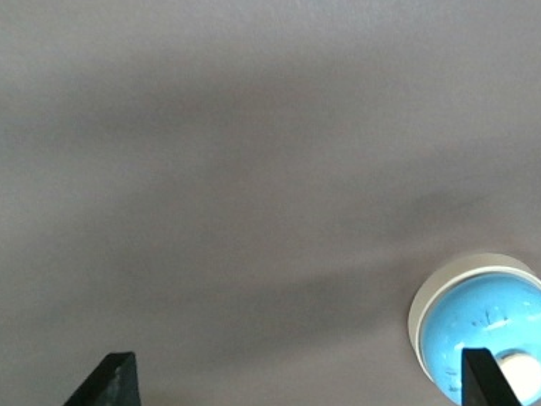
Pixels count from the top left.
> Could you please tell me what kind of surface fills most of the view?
A plain grey surface
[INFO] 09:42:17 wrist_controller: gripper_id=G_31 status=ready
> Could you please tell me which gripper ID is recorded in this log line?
The gripper ID is G_31.
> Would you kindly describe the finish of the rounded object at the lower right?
Glossy, with bright reflections
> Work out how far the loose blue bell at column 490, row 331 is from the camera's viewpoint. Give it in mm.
It's roughly 203 millimeters from the lens.
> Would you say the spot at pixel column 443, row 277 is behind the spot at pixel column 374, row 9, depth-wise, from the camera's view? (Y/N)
Y
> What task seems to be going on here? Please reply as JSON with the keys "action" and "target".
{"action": "reaching toward or pressing", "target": "blue dome-shaped object with a white button"}
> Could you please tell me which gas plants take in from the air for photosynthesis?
Carbon dioxide
